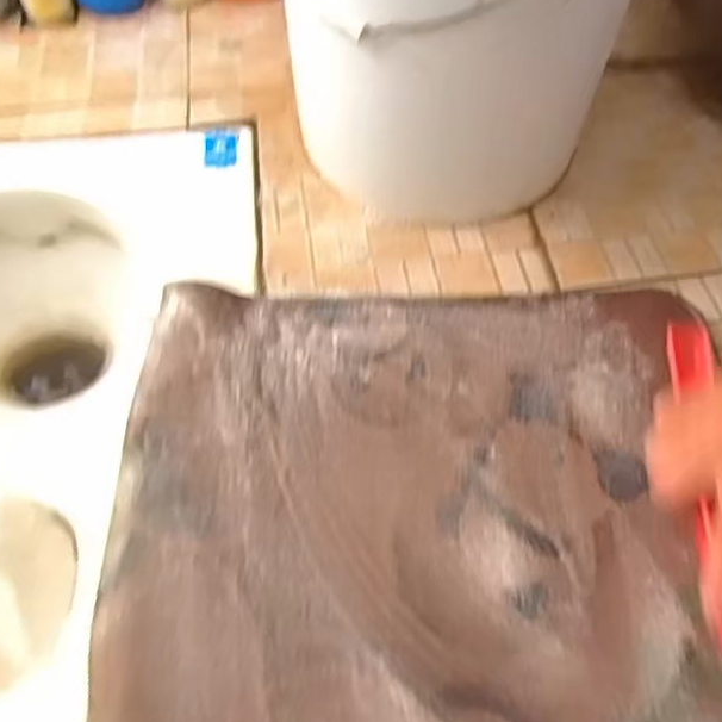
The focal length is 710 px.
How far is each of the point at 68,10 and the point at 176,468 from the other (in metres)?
0.542

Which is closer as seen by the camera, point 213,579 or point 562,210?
point 213,579

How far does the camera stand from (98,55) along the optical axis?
720 millimetres

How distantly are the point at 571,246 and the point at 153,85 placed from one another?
42.9 cm

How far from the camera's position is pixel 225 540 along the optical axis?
0.449 metres

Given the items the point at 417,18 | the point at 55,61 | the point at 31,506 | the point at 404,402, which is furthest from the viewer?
the point at 55,61

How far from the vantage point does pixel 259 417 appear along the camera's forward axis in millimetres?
496

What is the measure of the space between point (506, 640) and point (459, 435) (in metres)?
0.132

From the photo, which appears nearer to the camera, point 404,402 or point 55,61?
point 404,402

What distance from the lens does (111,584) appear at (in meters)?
0.418

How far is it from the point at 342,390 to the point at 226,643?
178 millimetres

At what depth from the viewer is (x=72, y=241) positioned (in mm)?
700

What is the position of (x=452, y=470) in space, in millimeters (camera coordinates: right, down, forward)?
(63, 71, 479)

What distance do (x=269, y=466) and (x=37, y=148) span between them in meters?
0.381

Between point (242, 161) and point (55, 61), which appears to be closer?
point (242, 161)

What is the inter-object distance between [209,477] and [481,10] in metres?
0.339

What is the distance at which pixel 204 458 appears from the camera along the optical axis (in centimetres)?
47.4

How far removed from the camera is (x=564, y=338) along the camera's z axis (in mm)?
532

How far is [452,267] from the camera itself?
0.583m

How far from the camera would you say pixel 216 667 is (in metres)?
0.411

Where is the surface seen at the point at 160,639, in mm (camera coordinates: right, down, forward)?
(-106, 148, 409)

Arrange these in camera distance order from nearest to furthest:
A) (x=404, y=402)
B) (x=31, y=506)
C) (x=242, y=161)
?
(x=404, y=402), (x=31, y=506), (x=242, y=161)

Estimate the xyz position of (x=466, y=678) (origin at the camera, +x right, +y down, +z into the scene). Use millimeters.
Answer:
(62, 177, 414)
